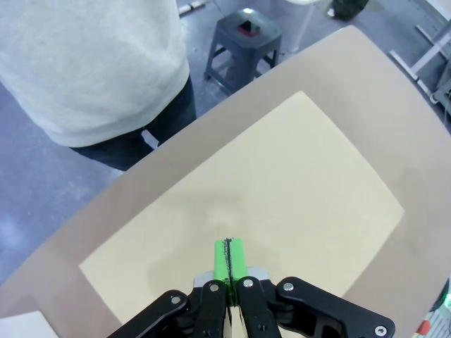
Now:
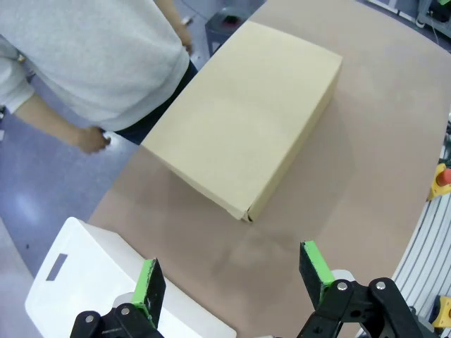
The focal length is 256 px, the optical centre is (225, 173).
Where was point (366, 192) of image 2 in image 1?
out of view
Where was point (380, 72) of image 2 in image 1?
[413, 203]
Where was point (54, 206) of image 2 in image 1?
out of view
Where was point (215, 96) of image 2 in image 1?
[210, 232]
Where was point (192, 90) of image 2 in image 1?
[176, 202]
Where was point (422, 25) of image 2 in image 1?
[435, 102]
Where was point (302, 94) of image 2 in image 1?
[338, 267]
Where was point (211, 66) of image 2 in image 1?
[220, 164]
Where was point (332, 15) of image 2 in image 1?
[387, 99]
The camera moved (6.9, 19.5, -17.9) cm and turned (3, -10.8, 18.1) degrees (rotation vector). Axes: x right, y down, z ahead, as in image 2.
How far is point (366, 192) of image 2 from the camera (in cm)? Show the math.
Same point in image 1: out of view, so can't triangulate
Depth by eye ≈ 44.5 cm
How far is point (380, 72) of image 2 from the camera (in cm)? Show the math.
Same point in image 1: (413, 203)
Lens distortion: too large to triangulate
Depth by eye ≈ 51.3 cm
